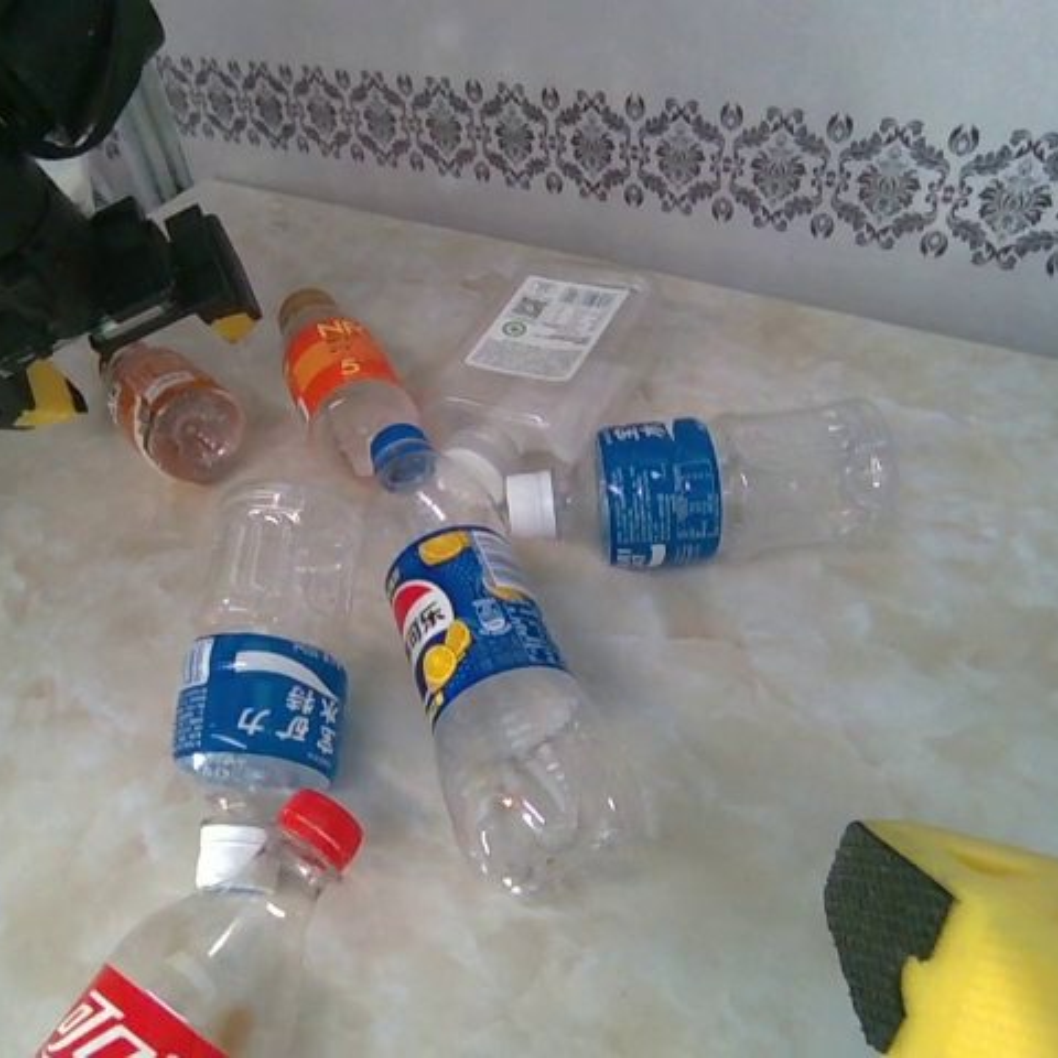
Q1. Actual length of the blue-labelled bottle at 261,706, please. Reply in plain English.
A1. I'd put the blue-labelled bottle at 261,706 at 0.149 meters.

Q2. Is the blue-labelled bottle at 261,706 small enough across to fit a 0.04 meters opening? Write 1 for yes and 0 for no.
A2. 0

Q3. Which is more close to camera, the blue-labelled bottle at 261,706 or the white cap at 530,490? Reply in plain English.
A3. The blue-labelled bottle is closest.

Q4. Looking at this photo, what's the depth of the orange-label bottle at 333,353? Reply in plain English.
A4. Maybe 0.459 meters.

